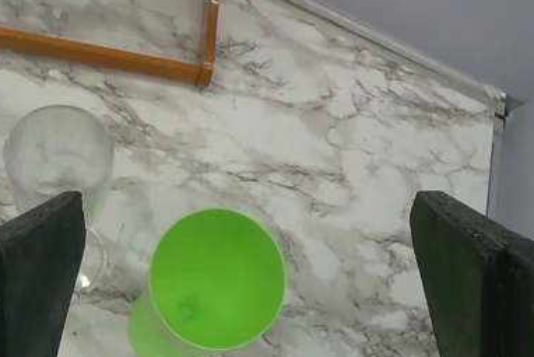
Is the empty green goblet at (218, 277) on the gripper's right or left side? (Use "n/a" if it's out of view.)

Left.

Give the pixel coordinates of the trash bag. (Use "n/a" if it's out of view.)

n/a

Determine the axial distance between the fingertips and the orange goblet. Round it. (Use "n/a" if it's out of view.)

n/a

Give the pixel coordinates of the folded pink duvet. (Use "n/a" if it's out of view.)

n/a

